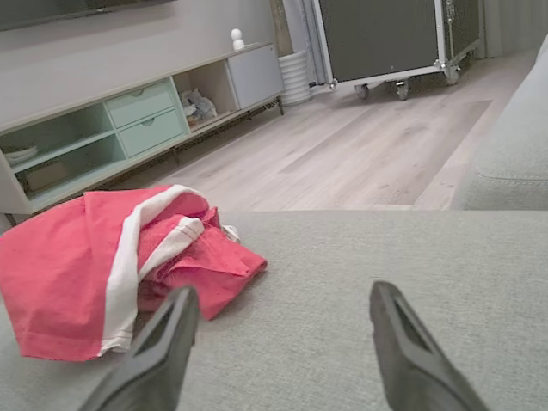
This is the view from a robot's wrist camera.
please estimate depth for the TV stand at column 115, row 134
about 214.9 cm
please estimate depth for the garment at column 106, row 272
about 31.3 cm
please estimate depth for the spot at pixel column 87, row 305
about 30.3 cm
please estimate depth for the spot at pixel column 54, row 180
about 214.5 cm
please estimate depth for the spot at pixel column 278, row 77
about 306.2 cm
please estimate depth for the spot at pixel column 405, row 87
about 260.3 cm
